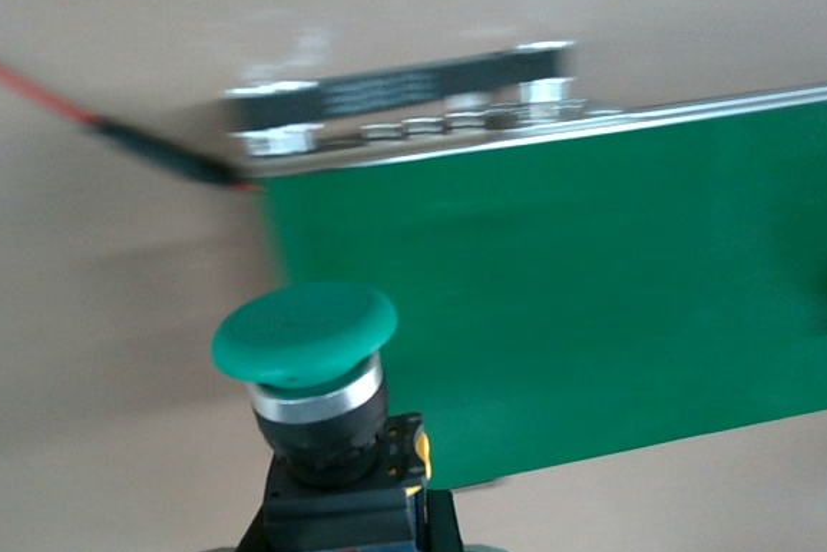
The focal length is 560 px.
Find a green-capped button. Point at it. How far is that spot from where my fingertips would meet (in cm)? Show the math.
Where the fingertips would meet: pixel (359, 521), depth ≈ 16.4 cm
Green-capped button: pixel (301, 334), depth ≈ 11.5 cm
Ahead = object depth − fingertip depth = 11.5 − 16.4 = -4.9 cm
Right of the fingertips ≈ -0.9 cm
Down from the fingertips ≈ -5.7 cm
Distance = √(ahead² + right² + down²) = √((-4.9)² + (-0.9)² + (-5.7)²) = 7.6 cm
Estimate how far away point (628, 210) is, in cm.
20.3
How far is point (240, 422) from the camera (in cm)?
30.2
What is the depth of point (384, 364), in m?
0.217
